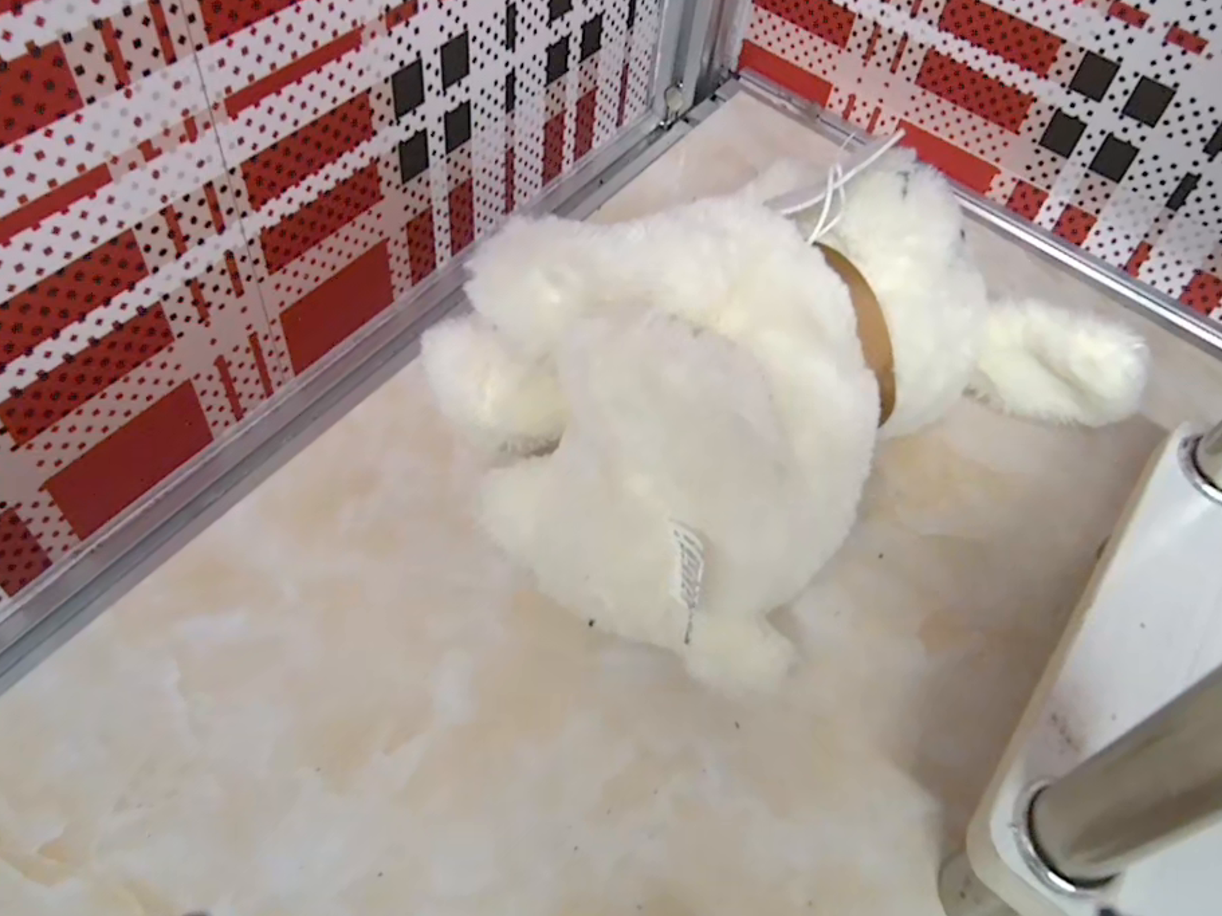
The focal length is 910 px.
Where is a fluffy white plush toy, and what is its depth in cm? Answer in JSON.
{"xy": [690, 358], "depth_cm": 26.7}
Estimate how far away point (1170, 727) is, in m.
0.21
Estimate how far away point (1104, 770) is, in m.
0.23
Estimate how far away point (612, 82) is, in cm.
55.0
